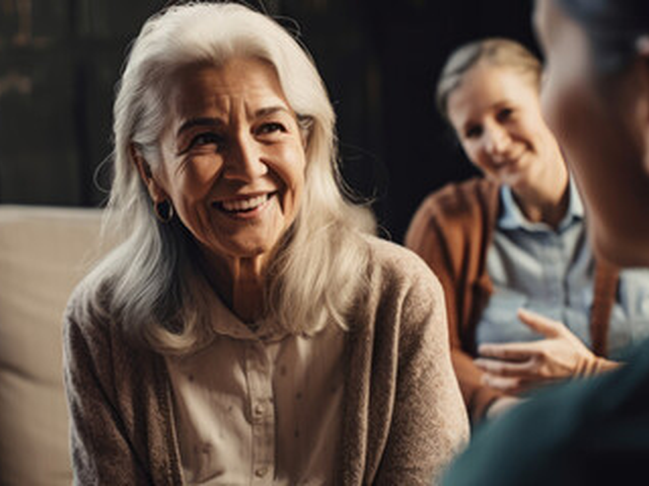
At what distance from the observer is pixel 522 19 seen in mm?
2564

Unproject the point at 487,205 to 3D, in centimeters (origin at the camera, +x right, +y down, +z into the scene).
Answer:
(31, -7, 215)

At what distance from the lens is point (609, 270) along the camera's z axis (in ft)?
6.56

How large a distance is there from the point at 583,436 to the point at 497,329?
5.22ft

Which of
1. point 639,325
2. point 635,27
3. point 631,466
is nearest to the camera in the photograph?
point 631,466

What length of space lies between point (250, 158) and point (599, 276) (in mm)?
859

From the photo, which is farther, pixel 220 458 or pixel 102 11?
pixel 102 11

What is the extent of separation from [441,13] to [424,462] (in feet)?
4.52

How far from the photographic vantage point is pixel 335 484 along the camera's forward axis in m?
1.49

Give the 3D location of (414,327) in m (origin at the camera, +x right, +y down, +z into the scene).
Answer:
(0.12, 0.11, 1.49)

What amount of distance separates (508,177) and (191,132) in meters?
0.84

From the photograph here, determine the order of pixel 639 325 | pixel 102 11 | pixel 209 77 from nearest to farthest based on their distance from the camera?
pixel 209 77
pixel 639 325
pixel 102 11

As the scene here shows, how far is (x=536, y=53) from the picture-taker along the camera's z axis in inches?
103

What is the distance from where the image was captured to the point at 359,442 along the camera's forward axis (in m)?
1.45

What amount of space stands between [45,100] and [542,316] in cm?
125

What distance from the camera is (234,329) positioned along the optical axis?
150cm

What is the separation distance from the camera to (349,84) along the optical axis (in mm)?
2563

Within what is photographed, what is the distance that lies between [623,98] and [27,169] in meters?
2.11

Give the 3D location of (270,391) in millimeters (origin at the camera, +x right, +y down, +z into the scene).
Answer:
(-74, 204, 1500)

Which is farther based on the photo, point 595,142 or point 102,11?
point 102,11

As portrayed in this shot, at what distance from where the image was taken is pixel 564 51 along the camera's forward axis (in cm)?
67

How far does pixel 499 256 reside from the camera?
213 centimetres

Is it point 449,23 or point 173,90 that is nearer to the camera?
point 173,90
